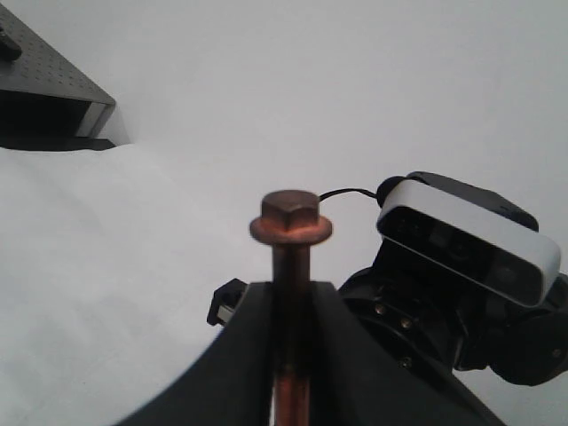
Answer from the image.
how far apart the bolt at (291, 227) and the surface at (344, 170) 0.648 m
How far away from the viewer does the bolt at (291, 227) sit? 0.094 m
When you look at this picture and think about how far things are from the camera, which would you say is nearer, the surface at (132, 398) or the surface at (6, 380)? The surface at (6, 380)
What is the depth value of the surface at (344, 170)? 0.733 m
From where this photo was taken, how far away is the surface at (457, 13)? 0.661 m
